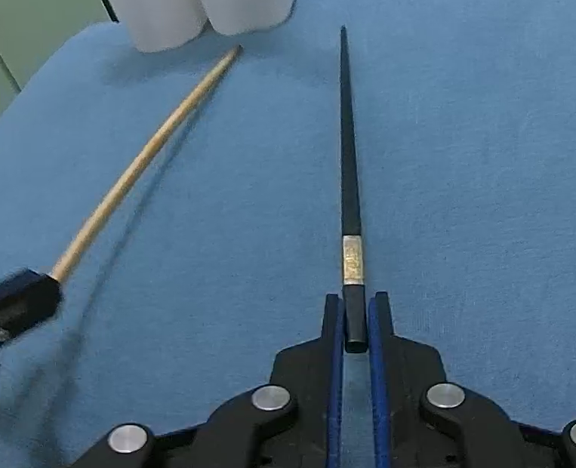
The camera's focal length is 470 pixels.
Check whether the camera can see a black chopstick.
Yes.
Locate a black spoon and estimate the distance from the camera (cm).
Not in frame.
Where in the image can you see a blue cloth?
(543,165)
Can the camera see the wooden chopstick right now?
Yes.
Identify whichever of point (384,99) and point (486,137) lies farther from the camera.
Point (384,99).
